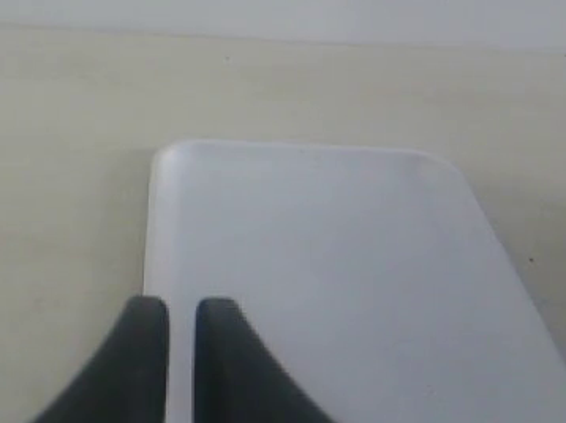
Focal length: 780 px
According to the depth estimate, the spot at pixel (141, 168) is 50.1 centimeters from the camera.
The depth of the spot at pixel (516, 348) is 41.1 centimeters.
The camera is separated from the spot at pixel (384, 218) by 48.8 centimeters.
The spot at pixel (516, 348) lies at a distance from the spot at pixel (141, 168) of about 24.5 centimeters.
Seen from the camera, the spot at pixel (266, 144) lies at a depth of 54.1 centimeters.
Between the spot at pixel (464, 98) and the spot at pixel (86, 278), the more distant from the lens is the spot at pixel (464, 98).
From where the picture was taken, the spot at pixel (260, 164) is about 52.0 centimeters away.
